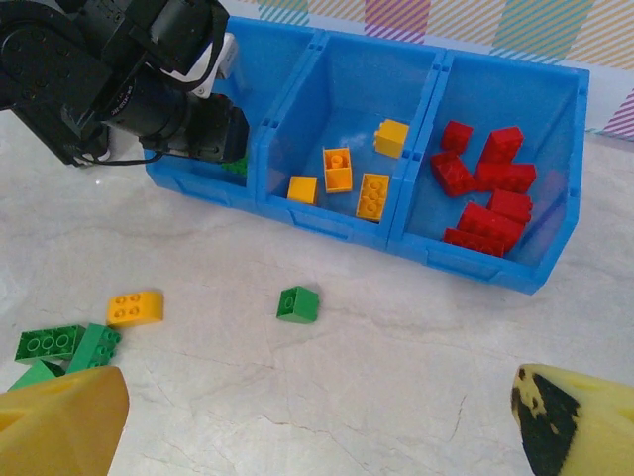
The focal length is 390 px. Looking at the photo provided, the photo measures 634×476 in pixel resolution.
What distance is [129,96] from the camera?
287 millimetres

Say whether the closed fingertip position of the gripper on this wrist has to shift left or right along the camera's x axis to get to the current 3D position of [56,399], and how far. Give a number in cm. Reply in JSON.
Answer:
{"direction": "left", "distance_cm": 5.0}

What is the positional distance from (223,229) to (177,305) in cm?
10.8

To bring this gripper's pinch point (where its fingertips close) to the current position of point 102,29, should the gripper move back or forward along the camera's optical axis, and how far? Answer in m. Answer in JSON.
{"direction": "forward", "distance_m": 0.169}

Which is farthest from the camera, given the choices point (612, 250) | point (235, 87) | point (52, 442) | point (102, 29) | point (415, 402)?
point (235, 87)

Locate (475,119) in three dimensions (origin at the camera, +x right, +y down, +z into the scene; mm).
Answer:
(205, -151, 487)

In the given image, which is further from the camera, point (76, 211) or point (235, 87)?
point (235, 87)

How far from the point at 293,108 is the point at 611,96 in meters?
0.406

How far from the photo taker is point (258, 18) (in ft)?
2.009

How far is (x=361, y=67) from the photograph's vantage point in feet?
1.608

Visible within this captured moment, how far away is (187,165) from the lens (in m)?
0.496

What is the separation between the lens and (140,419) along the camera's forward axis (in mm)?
387

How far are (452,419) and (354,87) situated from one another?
0.409m

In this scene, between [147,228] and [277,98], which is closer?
[277,98]

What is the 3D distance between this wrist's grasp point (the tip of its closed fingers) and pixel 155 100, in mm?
292

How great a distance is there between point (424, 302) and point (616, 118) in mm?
372

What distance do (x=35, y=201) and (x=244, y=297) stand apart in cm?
34.6

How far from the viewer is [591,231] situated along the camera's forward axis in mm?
444

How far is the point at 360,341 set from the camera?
1.331ft

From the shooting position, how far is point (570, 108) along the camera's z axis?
41.0 centimetres

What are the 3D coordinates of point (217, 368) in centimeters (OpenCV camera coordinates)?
(-9.9, 13.4, 40.5)

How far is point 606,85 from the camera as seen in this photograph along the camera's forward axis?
482mm

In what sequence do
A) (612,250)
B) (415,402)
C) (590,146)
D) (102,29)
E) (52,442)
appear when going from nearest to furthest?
(52,442)
(102,29)
(415,402)
(612,250)
(590,146)

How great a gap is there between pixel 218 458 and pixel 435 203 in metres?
0.365

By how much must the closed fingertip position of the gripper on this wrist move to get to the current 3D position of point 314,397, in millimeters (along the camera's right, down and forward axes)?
(1, 120, 290)

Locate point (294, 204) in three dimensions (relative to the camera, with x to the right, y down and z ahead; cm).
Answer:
(-1.9, -3.8, 43.1)

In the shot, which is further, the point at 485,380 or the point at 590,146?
the point at 590,146
